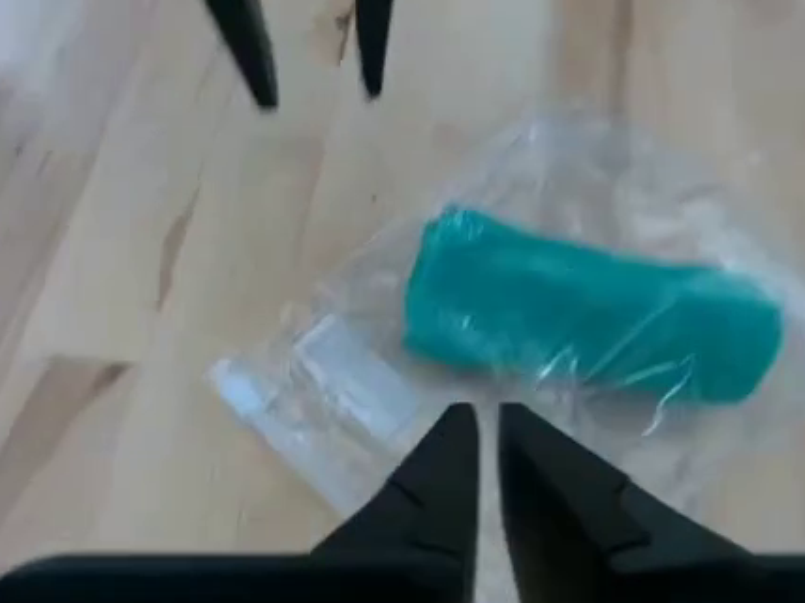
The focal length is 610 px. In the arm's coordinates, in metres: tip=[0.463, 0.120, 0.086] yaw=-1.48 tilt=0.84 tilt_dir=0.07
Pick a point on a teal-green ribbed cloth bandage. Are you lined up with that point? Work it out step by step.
Teal-green ribbed cloth bandage: at (546, 309)
Where the gripper would land, going straight down: (457, 532)
Offset right in the picture ≈ 0.027 m
Offset up in the picture ≈ 0.061 m
Picture right, in the arm's axes = (cos(yaw), sin(yaw)) = (cos(-1.48), sin(-1.48)) = (0.091, -0.996)
Picture up, in the arm's axes = (-sin(yaw), cos(yaw)) = (0.996, 0.091)
Move = offset right * picture right + offset up * picture up = 0.027 * (0.091, -0.996) + 0.061 * (0.996, 0.091) = (0.063, -0.021) m
Goal = tip + move = (0.463, 0.120) + (0.063, -0.021) = (0.526, 0.099) m
Distance to move = sqrt(0.063^2 + (-0.021)^2) = 0.066 m
Lined up (within 0.02 m)? 0.066 >= 0.02, so no
